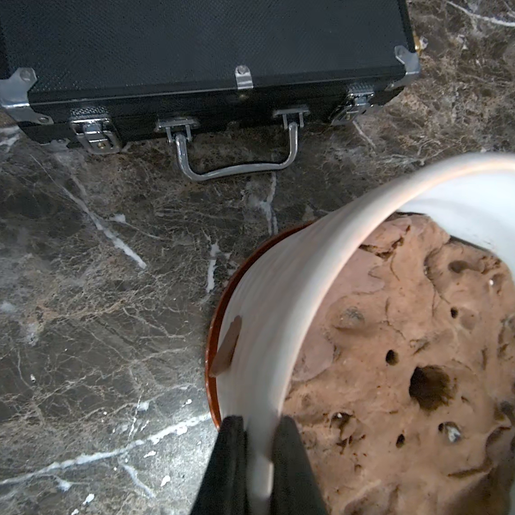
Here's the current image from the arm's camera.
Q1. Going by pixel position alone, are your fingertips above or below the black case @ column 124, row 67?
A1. Below.

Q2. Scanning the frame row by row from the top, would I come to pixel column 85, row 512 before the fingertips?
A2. No.

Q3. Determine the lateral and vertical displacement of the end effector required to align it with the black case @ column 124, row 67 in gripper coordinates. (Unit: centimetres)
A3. Left by 9 cm / up by 10 cm.

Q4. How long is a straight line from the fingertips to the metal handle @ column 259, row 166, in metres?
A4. Around 0.21 m.

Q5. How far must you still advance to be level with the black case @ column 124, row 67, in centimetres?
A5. Around 16 cm.

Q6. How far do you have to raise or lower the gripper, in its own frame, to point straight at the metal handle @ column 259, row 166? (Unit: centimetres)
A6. Up by 4 cm.

